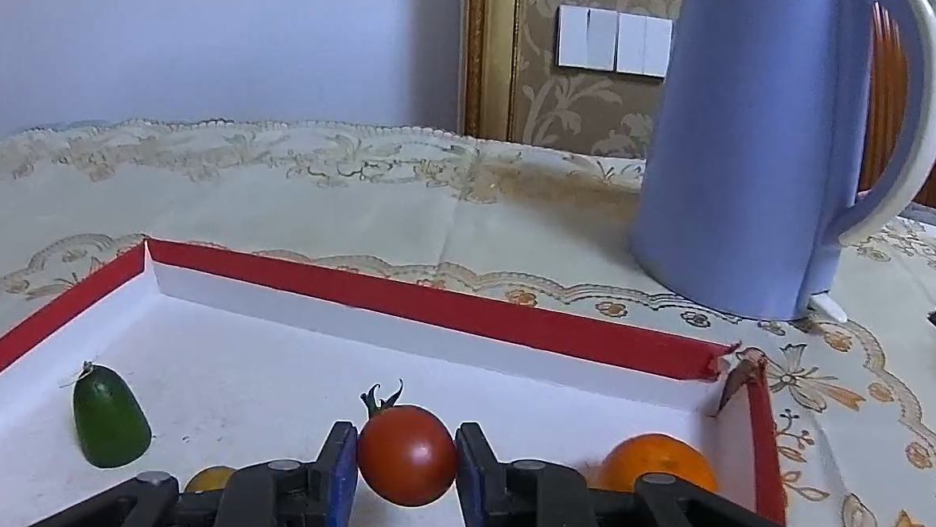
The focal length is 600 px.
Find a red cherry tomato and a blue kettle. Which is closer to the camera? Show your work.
Red cherry tomato: at (405, 445), depth ≈ 13.0 cm
Blue kettle: at (750, 211), depth ≈ 29.2 cm
Comparison: 13.0 < 29.2
Closer: red cherry tomato
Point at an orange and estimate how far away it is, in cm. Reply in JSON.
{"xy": [652, 452], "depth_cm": 18.1}
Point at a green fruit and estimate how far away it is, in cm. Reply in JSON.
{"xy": [114, 431], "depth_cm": 20.6}
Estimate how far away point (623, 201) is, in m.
0.465
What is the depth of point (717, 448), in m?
0.218
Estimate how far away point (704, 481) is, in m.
0.171
